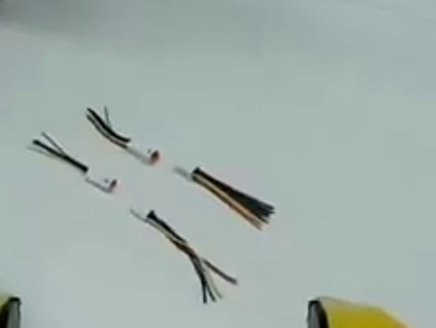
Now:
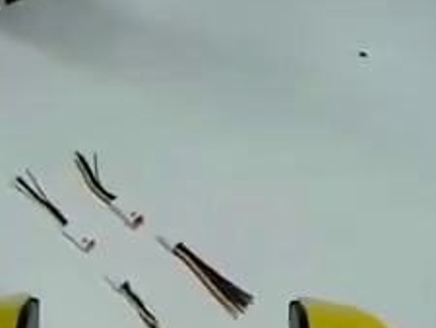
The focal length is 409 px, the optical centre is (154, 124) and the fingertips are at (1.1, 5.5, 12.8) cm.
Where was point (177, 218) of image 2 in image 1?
[193, 150]
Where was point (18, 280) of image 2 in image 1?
[44, 230]
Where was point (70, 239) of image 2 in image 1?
[92, 183]
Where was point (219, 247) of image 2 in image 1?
[234, 168]
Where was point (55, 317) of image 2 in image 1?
[87, 254]
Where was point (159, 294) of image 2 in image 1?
[184, 217]
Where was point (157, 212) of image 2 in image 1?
[171, 147]
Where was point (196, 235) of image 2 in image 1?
[212, 161]
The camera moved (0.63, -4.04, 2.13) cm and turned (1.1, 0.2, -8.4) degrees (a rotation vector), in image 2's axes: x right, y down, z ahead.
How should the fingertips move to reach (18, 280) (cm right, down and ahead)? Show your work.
Match in image 1: (44, 230)
Lens distortion: too large to triangulate
Estimated depth ≈ 26.4 cm
Right of the camera ≈ -9.6 cm
Down from the camera ≈ 11.1 cm
From the fingertips = (right, down, depth) − fingertips = (-9.6, 11.1, 26.4) − (1.1, 5.5, 12.8) = (-10.7, 5.6, 13.6) cm
Would closing now pinch that exact spot? no
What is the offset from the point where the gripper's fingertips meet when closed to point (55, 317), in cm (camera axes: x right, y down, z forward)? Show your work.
Match in image 1: (87, 254)
Lens distortion: too large to triangulate
Estimated depth ≈ 24.3 cm
Right of the camera ≈ -6.5 cm
Down from the camera ≈ 12.7 cm
From the fingertips = (right, down, depth) − fingertips = (-6.5, 12.7, 24.3) − (1.1, 5.5, 12.8) = (-7.6, 7.2, 11.5) cm
Would closing now pinch that exact spot? no
